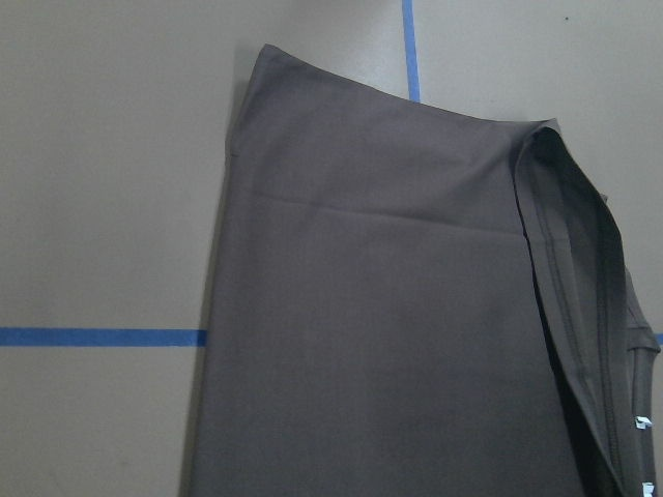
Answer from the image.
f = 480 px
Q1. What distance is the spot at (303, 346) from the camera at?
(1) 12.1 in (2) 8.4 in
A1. 1

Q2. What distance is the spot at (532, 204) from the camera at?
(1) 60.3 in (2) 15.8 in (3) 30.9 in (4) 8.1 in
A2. 2

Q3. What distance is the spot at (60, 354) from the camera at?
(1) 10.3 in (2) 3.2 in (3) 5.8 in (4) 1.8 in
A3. 1

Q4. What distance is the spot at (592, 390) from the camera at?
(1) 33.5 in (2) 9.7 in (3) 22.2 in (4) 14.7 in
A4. 4

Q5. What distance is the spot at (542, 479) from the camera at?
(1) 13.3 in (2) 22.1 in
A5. 1

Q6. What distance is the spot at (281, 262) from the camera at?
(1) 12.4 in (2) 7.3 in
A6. 1

